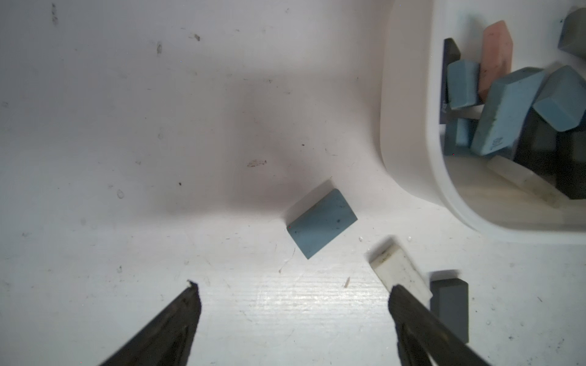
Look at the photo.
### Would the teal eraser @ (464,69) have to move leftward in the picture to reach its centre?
Yes

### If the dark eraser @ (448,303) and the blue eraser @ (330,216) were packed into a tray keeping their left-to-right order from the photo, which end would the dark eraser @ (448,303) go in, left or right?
Right

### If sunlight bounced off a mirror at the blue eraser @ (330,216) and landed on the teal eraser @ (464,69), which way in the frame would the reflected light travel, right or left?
Right

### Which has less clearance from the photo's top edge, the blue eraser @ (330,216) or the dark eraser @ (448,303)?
The blue eraser

